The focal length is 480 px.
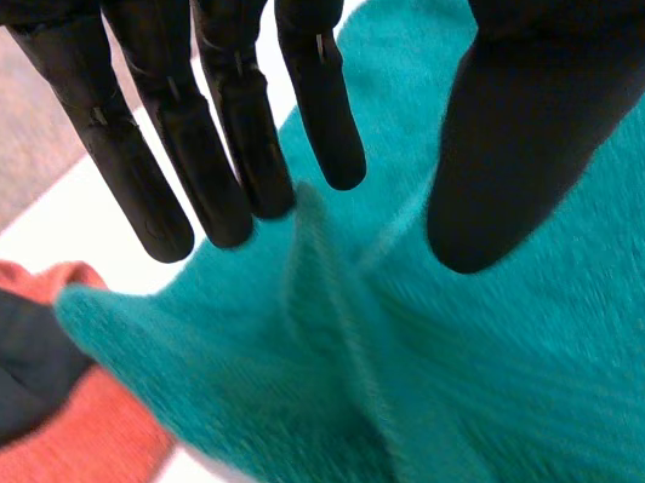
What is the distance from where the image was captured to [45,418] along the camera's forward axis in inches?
7.72

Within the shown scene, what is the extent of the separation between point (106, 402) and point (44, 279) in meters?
0.133

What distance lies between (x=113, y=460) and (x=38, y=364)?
70 mm

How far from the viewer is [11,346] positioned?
0.744 feet

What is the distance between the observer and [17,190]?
54.4cm

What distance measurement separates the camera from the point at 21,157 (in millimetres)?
540

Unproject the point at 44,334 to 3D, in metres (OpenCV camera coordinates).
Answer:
(-0.141, 0.047, 0.232)

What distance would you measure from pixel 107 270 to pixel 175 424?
18.8cm

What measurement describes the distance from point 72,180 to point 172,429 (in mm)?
450

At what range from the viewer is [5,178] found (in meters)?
0.534

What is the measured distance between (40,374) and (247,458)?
0.385 ft

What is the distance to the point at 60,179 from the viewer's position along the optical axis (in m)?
0.570

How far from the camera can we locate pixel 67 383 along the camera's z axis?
21.1 centimetres

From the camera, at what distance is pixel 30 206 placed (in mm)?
556

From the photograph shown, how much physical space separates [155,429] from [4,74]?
501 mm

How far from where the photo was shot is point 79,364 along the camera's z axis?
219 millimetres

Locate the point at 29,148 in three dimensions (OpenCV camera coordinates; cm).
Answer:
(-34.1, -10.9, 54.3)

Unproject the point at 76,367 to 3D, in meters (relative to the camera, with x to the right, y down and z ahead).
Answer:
(-0.117, 0.060, 0.218)
